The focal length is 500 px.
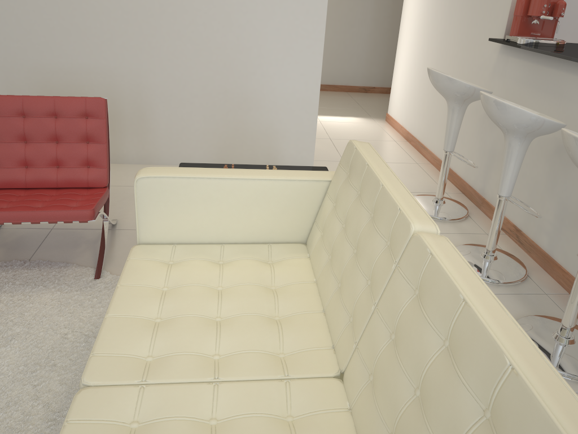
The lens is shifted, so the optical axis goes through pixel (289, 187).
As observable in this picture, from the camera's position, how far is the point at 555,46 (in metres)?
3.15

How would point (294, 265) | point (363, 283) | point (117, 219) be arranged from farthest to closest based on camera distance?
1. point (117, 219)
2. point (294, 265)
3. point (363, 283)

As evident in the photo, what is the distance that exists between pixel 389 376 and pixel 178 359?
630 millimetres

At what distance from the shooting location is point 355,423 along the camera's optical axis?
4.14ft

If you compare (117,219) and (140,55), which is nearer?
(117,219)

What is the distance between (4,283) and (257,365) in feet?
5.49

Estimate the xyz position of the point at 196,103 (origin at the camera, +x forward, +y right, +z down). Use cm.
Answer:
(401, -74, -68)

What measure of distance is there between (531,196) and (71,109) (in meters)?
2.79

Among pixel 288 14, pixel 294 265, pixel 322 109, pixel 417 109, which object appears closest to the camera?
pixel 294 265

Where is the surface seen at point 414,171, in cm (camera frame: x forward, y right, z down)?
(444, 111, -14)

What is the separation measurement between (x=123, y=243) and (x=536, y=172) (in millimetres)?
2534

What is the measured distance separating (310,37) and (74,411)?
3.24m

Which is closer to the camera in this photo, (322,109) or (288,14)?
(288,14)

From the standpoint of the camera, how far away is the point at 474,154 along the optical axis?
387 cm

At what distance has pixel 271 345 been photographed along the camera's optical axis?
5.06 feet

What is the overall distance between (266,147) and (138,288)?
255cm

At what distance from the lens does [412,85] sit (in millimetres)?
5242

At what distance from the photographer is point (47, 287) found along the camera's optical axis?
2.47 meters

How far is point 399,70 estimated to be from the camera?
566 centimetres

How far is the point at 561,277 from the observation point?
281 centimetres

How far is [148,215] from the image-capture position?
6.66 feet

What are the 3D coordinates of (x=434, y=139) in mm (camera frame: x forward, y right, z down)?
(4642, 1350, -447)

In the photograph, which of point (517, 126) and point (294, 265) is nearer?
point (294, 265)
